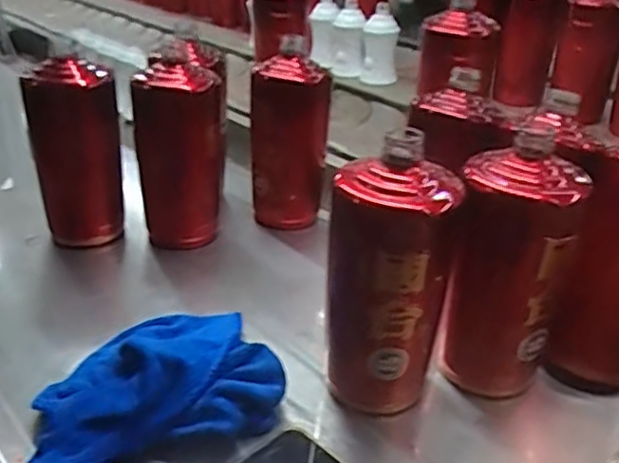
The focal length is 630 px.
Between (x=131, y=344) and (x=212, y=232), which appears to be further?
(x=212, y=232)

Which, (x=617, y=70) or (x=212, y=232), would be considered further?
(x=617, y=70)

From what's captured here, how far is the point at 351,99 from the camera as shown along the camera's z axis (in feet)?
2.942

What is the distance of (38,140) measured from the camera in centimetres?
62.6

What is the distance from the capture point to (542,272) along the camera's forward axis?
403mm

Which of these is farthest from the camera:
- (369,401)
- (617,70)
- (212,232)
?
(617,70)

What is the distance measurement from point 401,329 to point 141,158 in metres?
0.324

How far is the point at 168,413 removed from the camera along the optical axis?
400 mm

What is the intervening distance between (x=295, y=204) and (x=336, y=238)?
24.9 centimetres

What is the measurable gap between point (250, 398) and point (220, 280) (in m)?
0.185

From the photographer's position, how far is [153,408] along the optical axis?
1.306 feet

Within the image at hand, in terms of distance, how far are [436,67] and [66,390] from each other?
49.5 centimetres

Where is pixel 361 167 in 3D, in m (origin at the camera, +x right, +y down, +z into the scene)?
(0.033, -0.041, 0.399)

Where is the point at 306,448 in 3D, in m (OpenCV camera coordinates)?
(-0.002, 0.140, 0.405)

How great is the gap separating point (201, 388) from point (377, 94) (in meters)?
0.615

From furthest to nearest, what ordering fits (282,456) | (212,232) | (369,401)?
(212,232)
(369,401)
(282,456)

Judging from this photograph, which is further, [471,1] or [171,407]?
[471,1]

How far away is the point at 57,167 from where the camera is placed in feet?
2.334

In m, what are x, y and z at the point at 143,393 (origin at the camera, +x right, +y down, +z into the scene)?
(-0.105, 0.103, 0.397)

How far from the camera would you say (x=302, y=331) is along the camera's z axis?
20.66 inches

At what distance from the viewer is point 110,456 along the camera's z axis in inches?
15.31

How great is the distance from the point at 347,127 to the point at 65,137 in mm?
364

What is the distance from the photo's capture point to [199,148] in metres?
0.568
